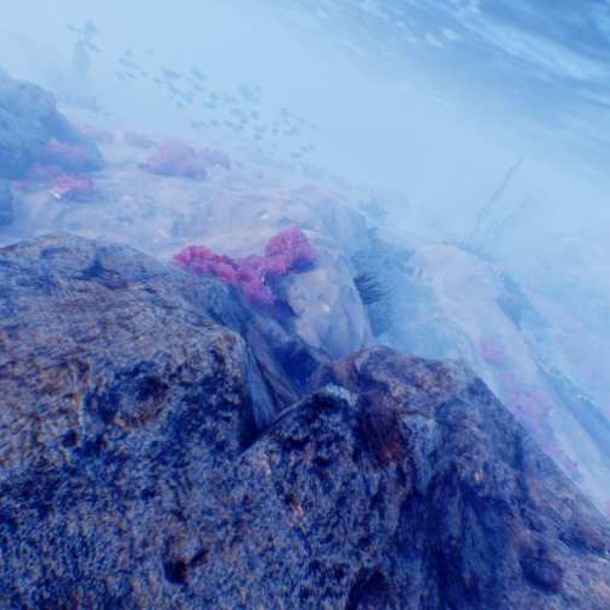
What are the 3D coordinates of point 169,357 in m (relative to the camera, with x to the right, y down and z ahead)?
(-1.29, 0.49, 3.79)

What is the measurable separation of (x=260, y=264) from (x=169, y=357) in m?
5.22

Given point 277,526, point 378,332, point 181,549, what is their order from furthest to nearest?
point 378,332, point 277,526, point 181,549

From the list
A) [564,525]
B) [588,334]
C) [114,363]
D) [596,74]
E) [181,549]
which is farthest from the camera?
[588,334]

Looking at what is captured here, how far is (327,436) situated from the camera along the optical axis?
3.66m

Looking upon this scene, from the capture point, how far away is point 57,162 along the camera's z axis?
12.6 m

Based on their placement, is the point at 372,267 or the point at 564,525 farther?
the point at 372,267

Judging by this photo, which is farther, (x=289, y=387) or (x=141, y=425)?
(x=289, y=387)

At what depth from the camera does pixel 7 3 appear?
48.2m

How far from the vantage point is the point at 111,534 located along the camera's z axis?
2.98 m

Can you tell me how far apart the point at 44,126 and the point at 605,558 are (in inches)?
710

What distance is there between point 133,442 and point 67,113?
25414mm

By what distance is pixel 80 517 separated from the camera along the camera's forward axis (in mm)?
2976

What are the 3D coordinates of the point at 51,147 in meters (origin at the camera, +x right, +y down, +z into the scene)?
(-8.39, -5.24, 12.62)

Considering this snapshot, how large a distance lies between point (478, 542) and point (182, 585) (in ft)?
10.3

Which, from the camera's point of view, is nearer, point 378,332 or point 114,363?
point 114,363

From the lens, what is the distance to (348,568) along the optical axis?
3.33 m

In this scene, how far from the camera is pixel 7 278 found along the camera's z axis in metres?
4.90

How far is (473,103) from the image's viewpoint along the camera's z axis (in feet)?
112

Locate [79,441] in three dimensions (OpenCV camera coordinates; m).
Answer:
(-1.81, 1.08, 3.24)

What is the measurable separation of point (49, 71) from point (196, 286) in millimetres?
35946

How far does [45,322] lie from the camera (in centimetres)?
438

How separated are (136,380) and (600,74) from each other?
21484 millimetres
